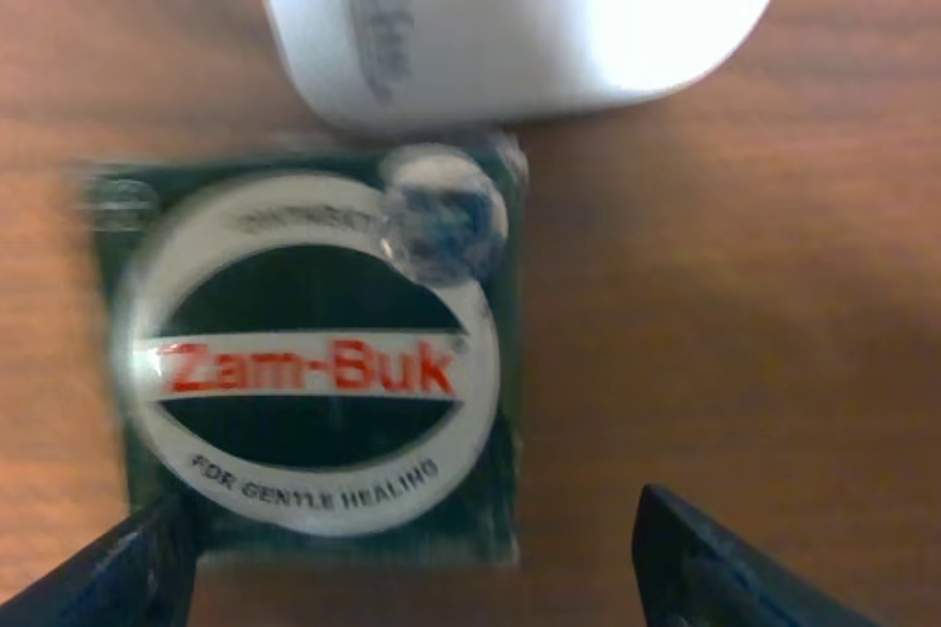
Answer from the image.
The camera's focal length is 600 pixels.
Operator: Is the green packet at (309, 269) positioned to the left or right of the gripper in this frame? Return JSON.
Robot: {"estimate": "left"}
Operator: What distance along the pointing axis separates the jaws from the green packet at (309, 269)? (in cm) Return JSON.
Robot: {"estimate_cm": 1.3}
